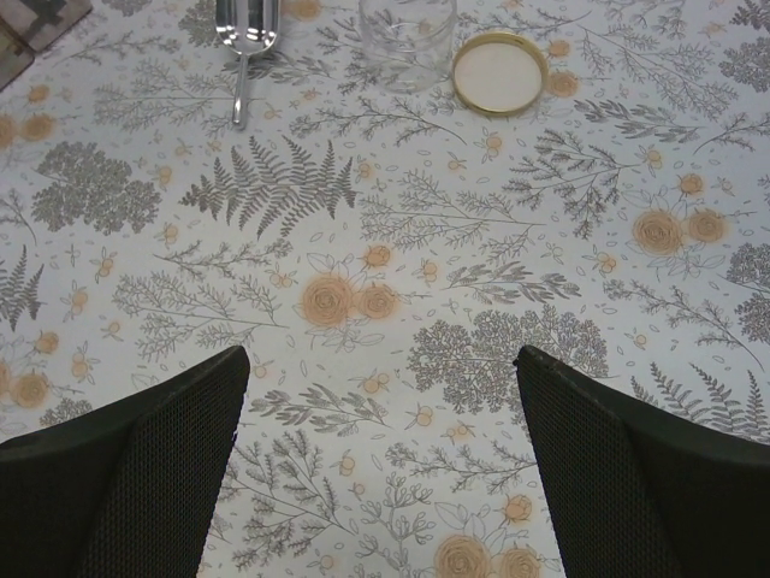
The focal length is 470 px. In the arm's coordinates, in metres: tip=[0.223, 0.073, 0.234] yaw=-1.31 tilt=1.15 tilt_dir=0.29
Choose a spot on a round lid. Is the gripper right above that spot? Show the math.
Round lid: at (498, 69)
Spot straight below the gripper: (401, 397)
Gap right in the picture ≈ 0.091 m
Gap up in the picture ≈ 0.297 m
Picture right, in the arm's axes = (cos(yaw), sin(yaw)) = (cos(-1.31), sin(-1.31)) = (0.258, -0.966)
Picture up, in the arm's axes = (-sin(yaw), cos(yaw)) = (0.966, 0.258)
Move = gap right * picture right + gap up * picture up = 0.091 * (0.258, -0.966) + 0.297 * (0.966, 0.258) = (0.310, -0.011) m
Goal = tip + move = (0.223, 0.073) + (0.310, -0.011) = (0.533, 0.062) m
Length of the move = sqrt(0.310^2 + (-0.011)^2) = 0.310 m
Lined up (within 0.02 m)? 0.310 >= 0.02, so no
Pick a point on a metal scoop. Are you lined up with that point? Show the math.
Metal scoop: at (249, 36)
Spot straight below the gripper: (401, 397)
Gap right in the picture ≈ -0.136 m
Gap up in the picture ≈ 0.317 m
Picture right, in the arm's axes = (cos(yaw), sin(yaw)) = (cos(-1.31), sin(-1.31)) = (0.258, -0.966)
Picture up, in the arm's axes = (-sin(yaw), cos(yaw)) = (0.966, 0.258)
Move = gap right * picture right + gap up * picture up = -0.136 * (0.258, -0.966) + 0.317 * (0.966, 0.258) = (0.271, 0.213) m
Goal = tip + move = (0.223, 0.073) + (0.271, 0.213) = (0.494, 0.286) m
Length of the move = sqrt(0.271^2 + 0.213^2) = 0.345 m
Lined up (within 0.02 m)? 0.345 >= 0.02, so no
